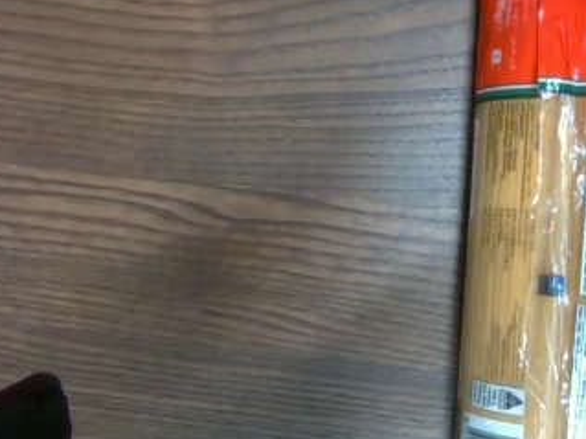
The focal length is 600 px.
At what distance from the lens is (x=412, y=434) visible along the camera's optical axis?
0.269 metres

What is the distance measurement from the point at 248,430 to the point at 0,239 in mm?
144

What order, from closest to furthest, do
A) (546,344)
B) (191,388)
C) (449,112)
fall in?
(546,344), (449,112), (191,388)

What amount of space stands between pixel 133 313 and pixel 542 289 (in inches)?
7.12

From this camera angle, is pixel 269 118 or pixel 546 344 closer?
pixel 546 344

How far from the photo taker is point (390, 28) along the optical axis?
0.265 metres

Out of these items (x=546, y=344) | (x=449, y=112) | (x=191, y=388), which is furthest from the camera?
(x=191, y=388)

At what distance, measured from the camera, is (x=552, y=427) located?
8.68 inches

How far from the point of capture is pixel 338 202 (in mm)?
271

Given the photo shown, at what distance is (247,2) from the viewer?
27.4 cm

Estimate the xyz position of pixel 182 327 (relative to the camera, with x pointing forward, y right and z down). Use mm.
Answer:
(283, -49, 49)

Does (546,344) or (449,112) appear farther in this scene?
(449,112)

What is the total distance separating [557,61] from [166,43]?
172 millimetres

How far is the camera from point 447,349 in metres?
0.265

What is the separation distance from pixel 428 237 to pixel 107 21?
0.178 m

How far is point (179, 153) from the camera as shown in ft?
0.921

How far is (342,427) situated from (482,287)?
93 millimetres

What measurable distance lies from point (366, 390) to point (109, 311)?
0.123 meters

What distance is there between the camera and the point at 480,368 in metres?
0.236

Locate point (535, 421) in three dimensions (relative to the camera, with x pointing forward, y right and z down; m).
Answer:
(0.223, 0.094, 0.078)

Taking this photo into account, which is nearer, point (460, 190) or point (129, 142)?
point (460, 190)

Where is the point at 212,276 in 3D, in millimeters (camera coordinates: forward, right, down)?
(280, -36, 26)

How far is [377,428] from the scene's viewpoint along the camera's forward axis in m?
0.271
